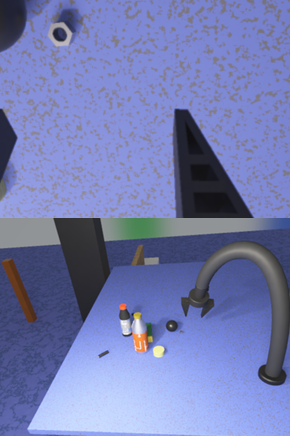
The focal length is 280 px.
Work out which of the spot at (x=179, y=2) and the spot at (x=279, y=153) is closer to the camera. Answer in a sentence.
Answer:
Of the spot at (x=179, y=2) and the spot at (x=279, y=153), the camera is closer to the spot at (x=179, y=2).
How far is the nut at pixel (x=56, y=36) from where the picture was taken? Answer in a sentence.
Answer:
The nut at pixel (x=56, y=36) has a depth from the camera of 20.0 cm.
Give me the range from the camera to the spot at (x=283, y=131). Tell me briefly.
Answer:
The depth at the spot at (x=283, y=131) is 20.8 cm.
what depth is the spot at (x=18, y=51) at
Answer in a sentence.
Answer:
The z-distance from the camera to the spot at (x=18, y=51) is 21.4 cm.
